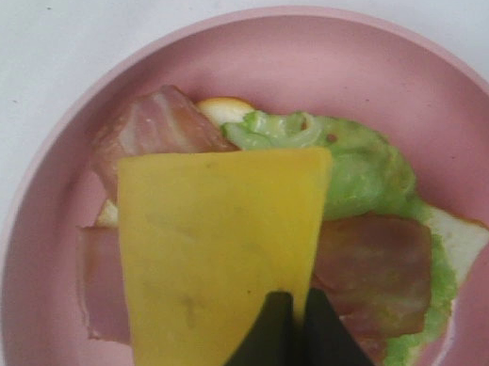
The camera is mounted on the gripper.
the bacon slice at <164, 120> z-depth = 0.162 m
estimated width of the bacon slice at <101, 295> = 0.015 m
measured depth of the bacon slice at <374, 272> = 0.168 m
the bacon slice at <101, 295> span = 0.039 m
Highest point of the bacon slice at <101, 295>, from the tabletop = 0.035 m
